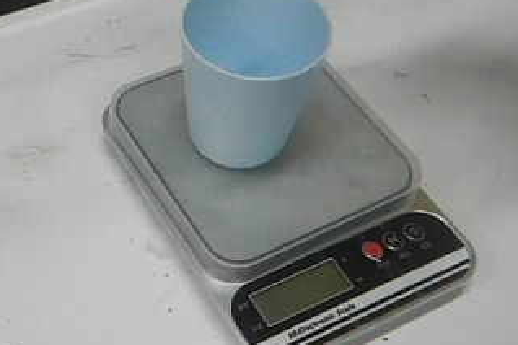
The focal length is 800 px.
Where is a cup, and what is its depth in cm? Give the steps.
Location: (254, 28)
Edges: (183, 71), (315, 71)
Size in pixels = 315 - 183 = 132 px
Real size ≈ 6.5 cm
Depth = focal length × real size / size in pixels = 800 × 6.5 / 132 = 39.4 cm
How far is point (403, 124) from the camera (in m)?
0.52
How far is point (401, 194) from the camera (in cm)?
44.6
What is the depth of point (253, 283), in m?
0.42
